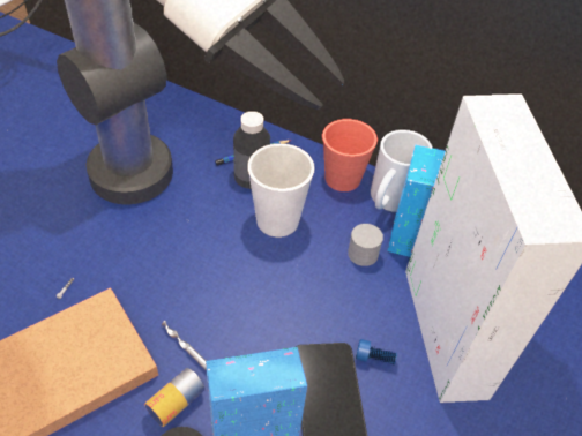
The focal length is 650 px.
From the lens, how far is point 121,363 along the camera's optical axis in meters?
0.729

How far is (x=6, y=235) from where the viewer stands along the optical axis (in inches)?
34.12

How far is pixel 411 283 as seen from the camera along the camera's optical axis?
33.10 inches

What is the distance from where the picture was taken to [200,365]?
0.754 meters

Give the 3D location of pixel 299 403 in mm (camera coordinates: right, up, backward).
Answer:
(7, -166, -582)

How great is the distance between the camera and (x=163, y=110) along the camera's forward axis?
1.051 metres

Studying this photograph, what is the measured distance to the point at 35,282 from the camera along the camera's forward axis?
0.821m

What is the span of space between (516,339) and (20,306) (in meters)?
0.581

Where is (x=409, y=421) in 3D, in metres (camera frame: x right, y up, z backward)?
(0.131, -0.228, -0.733)

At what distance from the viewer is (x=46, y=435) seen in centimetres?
69.1

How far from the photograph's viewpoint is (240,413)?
1.883 ft

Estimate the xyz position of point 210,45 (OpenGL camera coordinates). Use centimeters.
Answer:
(-6.0, 12.9, -48.2)

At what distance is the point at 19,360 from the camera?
2.372 feet
